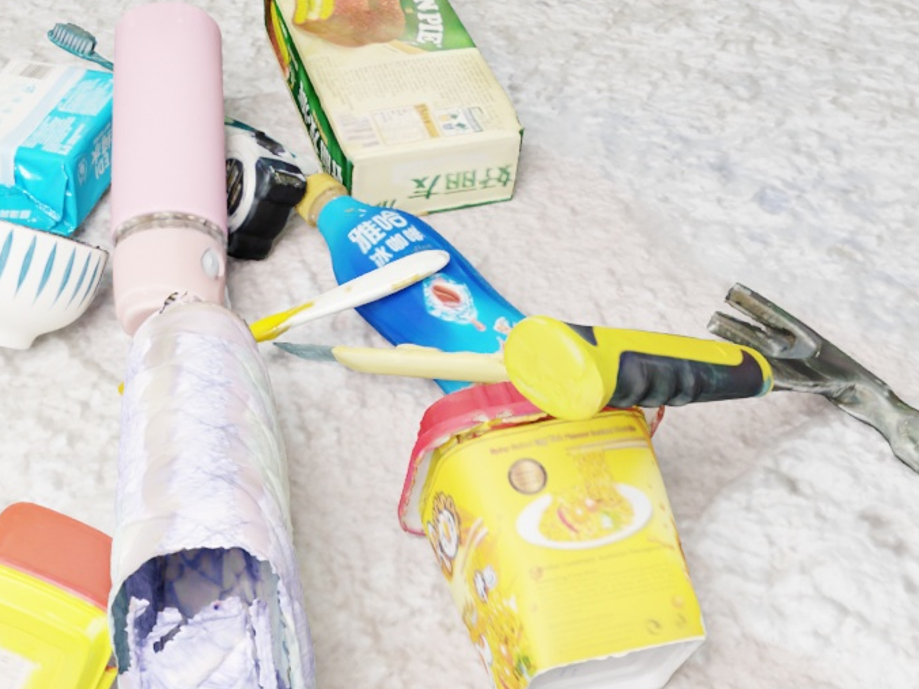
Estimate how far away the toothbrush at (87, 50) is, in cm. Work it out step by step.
Opposite edges: (49, 32), (294, 154)
Real size parallel to the image plane ~ 17.4 cm
Apparent size = sqrt((294 - 49)**2 + (154 - 32)**2) = 274 px
Focal length ~ 1250 px
Distance = focal length * real size / apparent size = 1250 * 17.4 / 274 = 79.4 cm
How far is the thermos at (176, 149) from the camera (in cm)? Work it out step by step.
Opposite edges: (154, 2), (163, 308)
Real size parallel to the image plane ~ 17.5 cm
Apparent size = sqrt((163 - 154)**2 + (308 - 2)**2) = 306 px
Distance = focal length * real size / apparent size = 1250 * 17.5 / 306 = 71.5 cm
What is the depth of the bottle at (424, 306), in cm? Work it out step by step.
Opposite edges: (308, 176), (489, 353)
Real size parallel to the image plane ~ 13.9 cm
Apparent size = sqrt((489 - 308)**2 + (353 - 176)**2) = 253 px
Distance = focal length * real size / apparent size = 1250 * 13.9 / 253 = 68.7 cm
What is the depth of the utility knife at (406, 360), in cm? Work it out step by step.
Opposite edges: (279, 348), (506, 369)
Real size parallel to the image plane ~ 11.5 cm
Apparent size = sqrt((506 - 279)**2 + (369 - 348)**2) = 228 px
Distance = focal length * real size / apparent size = 1250 * 11.5 / 228 = 63.0 cm
